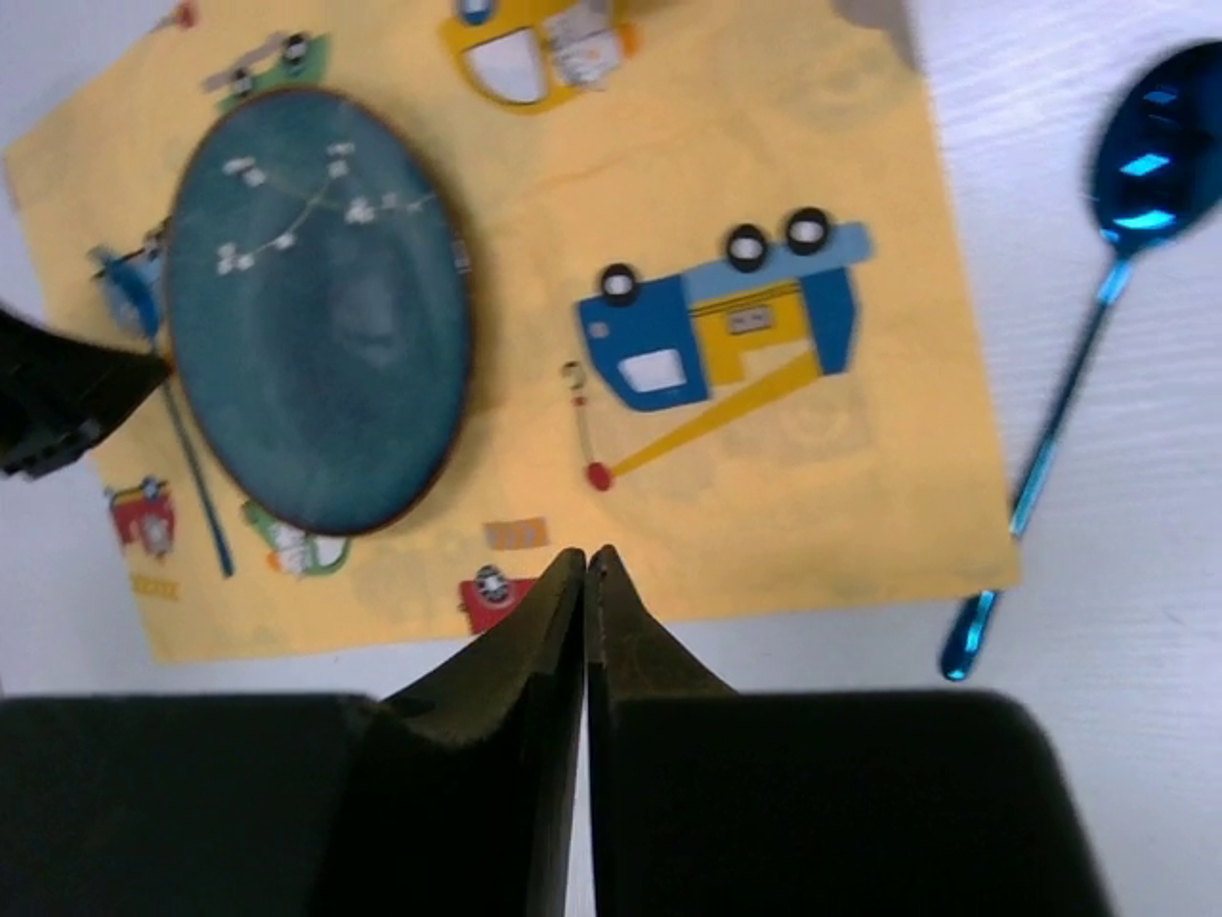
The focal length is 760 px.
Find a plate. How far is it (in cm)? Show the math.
Position in the image: (316, 316)
Edge pixels: (316, 90), (316, 533)
Apparent span = 533 − 90 = 443 px
Actual span ≈ 21.1 cm
Depth = focal length × actual span ÷ apparent span = 760 × 21.1 ÷ 443 = 36.2 cm
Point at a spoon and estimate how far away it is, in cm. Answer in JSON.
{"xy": [1081, 362], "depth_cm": 23.8}
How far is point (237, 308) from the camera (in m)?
0.404
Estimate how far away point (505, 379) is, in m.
0.343
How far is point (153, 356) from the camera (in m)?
0.449
